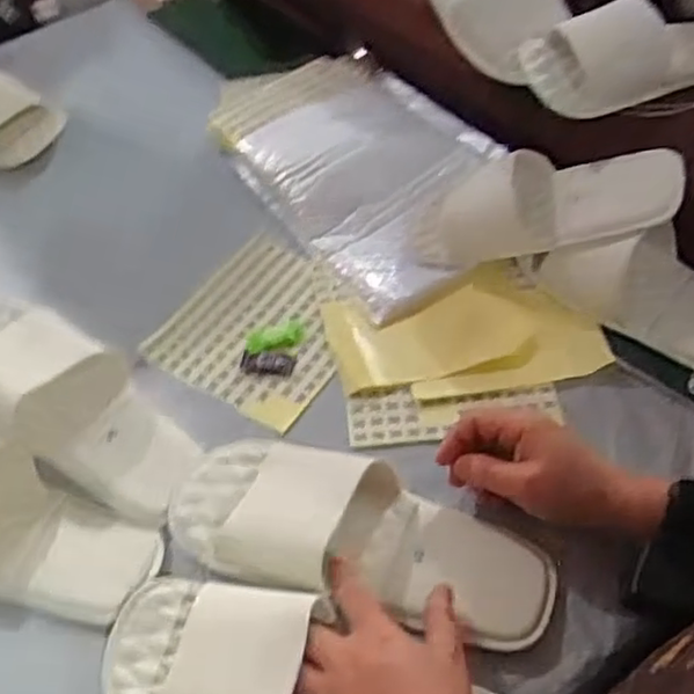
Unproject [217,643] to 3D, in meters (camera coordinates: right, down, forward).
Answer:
(-0.082, 0.187, 0.504)

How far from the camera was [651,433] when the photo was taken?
0.62 meters

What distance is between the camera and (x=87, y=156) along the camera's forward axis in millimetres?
854

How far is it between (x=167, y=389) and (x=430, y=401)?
8.93 inches

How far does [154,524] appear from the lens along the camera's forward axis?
0.59m

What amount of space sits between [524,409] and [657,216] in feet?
0.62

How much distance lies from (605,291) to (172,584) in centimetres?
43.0

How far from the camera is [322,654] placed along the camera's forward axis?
0.48 m

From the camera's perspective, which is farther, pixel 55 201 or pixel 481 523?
pixel 55 201

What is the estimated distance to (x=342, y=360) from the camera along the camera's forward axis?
0.69 m

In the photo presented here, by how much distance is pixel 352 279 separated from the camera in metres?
0.74

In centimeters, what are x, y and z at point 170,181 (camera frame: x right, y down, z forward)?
(-18.7, -17.6, 86.5)

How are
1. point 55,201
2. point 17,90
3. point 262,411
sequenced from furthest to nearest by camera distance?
1. point 17,90
2. point 55,201
3. point 262,411

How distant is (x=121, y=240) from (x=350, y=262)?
0.926 ft

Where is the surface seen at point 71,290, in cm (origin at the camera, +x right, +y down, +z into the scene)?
(-30.1, -6.2, 88.9)

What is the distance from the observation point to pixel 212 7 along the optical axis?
1.10 m

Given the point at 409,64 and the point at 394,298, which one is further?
the point at 409,64

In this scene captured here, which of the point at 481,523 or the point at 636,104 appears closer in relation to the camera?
the point at 481,523

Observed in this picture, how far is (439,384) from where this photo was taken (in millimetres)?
654

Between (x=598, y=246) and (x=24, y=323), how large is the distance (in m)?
0.47

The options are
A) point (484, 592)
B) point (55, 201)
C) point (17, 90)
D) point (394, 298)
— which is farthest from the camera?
point (17, 90)

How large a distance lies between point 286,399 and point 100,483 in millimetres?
160

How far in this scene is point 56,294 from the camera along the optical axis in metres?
0.89
